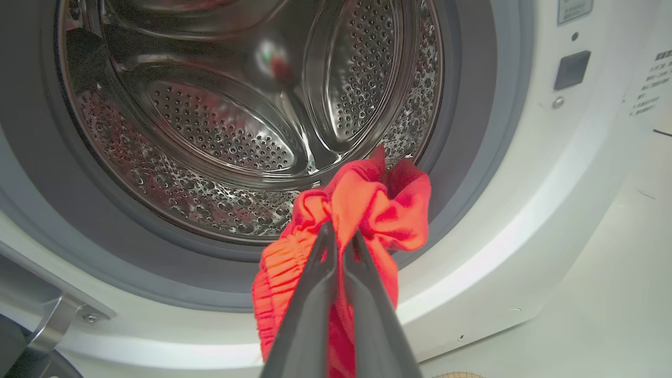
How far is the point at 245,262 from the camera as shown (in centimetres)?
26.5

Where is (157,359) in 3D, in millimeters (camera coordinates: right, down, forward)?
(-169, 150, 233)

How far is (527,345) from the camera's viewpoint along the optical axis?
0.43 m

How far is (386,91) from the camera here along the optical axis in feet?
1.50

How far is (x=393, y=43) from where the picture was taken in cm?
40.0

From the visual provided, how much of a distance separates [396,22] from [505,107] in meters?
0.30

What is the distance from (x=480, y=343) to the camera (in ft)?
1.44

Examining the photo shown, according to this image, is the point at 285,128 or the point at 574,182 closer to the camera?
the point at 574,182

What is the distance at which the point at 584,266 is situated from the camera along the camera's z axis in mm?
520

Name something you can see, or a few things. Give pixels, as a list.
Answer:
- hinge [52,321]
- steel drum [220,131]

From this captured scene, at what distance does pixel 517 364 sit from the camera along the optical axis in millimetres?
411

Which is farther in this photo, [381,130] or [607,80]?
[381,130]

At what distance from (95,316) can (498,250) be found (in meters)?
0.36

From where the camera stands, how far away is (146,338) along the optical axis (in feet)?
0.73

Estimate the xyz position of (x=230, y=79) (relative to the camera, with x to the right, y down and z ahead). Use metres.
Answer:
(-0.171, -0.197, 0.408)

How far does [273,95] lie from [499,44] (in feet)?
1.22

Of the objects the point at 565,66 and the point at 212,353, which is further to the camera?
the point at 212,353

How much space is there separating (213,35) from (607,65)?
17.04 inches
